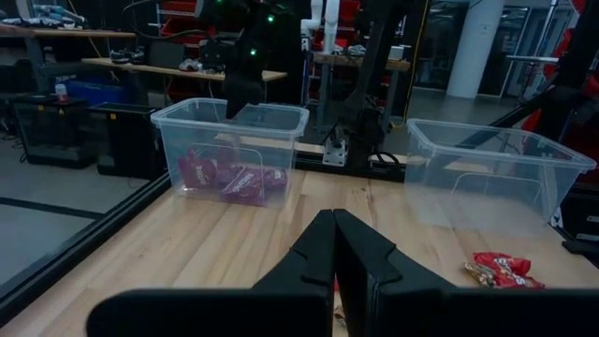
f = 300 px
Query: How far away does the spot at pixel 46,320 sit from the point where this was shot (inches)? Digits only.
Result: 12.2
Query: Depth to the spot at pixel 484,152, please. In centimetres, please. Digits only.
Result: 45.1
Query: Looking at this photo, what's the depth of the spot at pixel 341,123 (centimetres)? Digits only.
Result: 67.6
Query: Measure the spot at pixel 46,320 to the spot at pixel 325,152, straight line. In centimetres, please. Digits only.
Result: 58.2
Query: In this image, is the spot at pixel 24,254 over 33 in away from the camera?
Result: yes
